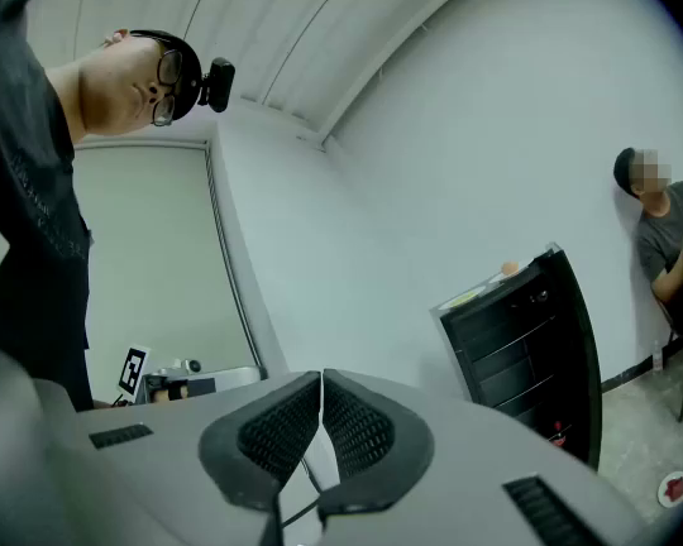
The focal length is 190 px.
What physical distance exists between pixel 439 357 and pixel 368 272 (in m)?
0.754

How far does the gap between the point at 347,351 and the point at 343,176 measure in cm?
144.5

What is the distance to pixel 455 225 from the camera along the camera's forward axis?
43.18 inches

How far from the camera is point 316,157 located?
1509 mm

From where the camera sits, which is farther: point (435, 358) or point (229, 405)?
point (435, 358)

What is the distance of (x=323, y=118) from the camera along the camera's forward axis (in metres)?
1.485

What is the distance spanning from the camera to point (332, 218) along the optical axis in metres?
1.158

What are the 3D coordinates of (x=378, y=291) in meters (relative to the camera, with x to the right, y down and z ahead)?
(0.212, 0.103, 1.071)

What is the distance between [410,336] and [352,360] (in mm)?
479

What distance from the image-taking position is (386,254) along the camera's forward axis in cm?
134.1

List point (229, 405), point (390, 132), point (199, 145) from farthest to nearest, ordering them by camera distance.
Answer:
point (390, 132) → point (199, 145) → point (229, 405)

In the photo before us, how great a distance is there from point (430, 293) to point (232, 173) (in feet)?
4.556

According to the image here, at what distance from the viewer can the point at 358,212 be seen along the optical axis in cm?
140.4

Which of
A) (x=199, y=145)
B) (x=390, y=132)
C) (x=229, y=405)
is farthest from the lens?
(x=390, y=132)

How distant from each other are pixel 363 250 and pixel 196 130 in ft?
4.845

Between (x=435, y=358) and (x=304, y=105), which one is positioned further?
(x=304, y=105)

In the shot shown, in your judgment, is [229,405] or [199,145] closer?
[229,405]

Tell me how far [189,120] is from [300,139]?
949 millimetres

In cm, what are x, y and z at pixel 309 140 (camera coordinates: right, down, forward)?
(-28.7, -125.5, 159.0)

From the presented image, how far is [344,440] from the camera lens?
0.251ft

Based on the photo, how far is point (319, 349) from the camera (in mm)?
677

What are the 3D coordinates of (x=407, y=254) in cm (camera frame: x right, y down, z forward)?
(46.7, -12.9, 131.2)

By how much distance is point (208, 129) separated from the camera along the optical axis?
1003 millimetres
